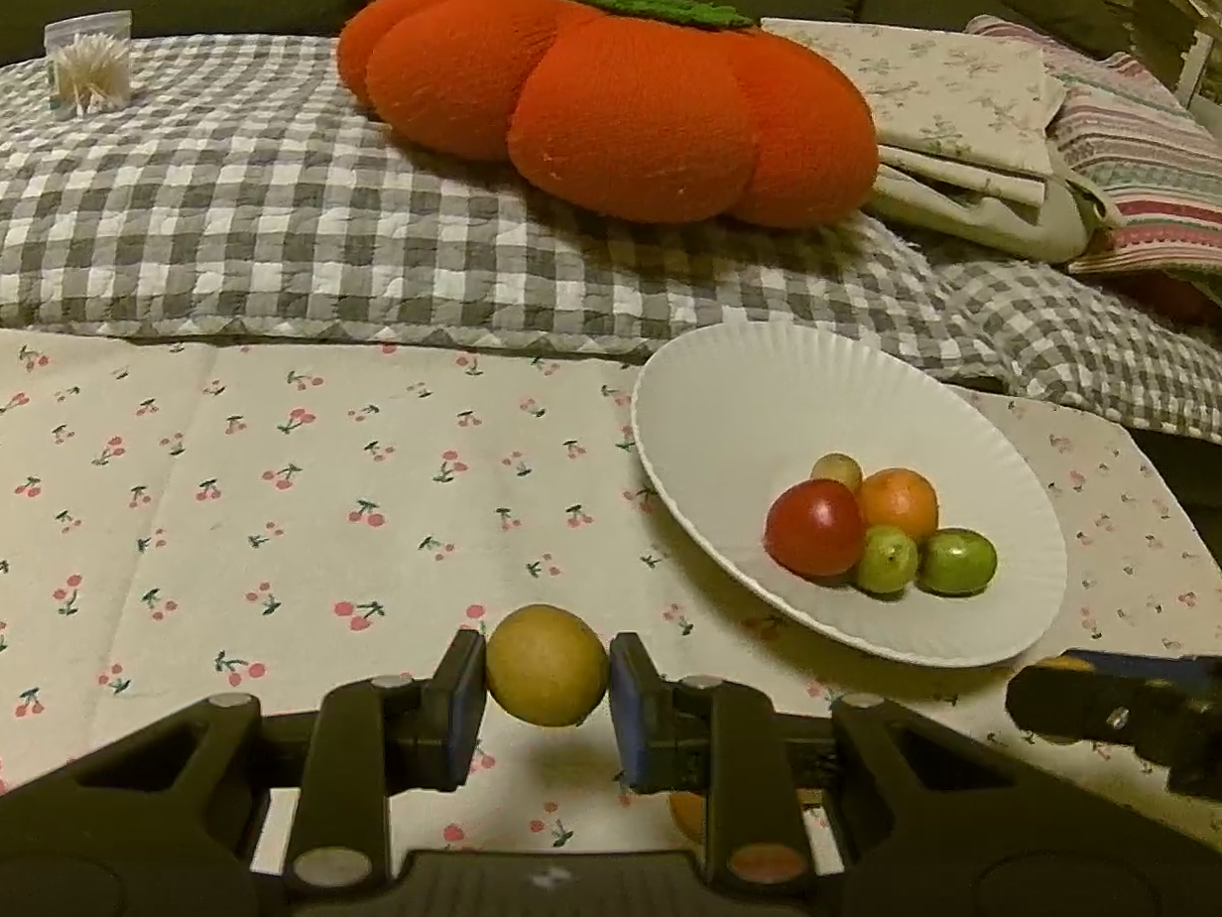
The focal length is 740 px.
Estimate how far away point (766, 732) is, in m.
0.092
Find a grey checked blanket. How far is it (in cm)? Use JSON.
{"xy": [241, 199], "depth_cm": 34.7}
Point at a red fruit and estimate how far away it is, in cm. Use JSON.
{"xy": [814, 531], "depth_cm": 26.1}
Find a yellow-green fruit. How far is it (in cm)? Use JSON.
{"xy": [545, 657], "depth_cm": 14.3}
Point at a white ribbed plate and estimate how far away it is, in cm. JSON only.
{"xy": [737, 411], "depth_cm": 34.5}
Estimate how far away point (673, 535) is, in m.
0.301
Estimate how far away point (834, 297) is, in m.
0.420
